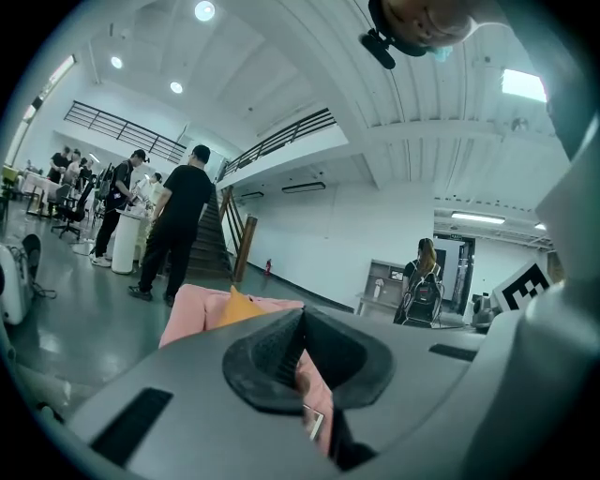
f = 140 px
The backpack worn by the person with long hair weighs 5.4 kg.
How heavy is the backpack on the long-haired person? 5.4 kg
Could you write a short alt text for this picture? A fisheye view from a gripper in a bright, white-walled hall where several people stand and work.
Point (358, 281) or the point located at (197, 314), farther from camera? Measured from the camera, the farther of point (358, 281) and the point located at (197, 314) is point (358, 281).
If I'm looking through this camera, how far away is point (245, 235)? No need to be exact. Point (245, 235) is at a depth of 8 feet.
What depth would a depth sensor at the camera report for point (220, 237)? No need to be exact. Measured from the camera, point (220, 237) is 10 feet away.
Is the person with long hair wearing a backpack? Yes, a dark one.
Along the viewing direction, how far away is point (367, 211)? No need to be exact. The distance between the lens and point (367, 211) is 8 feet.
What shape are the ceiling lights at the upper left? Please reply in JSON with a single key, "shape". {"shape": "round"}
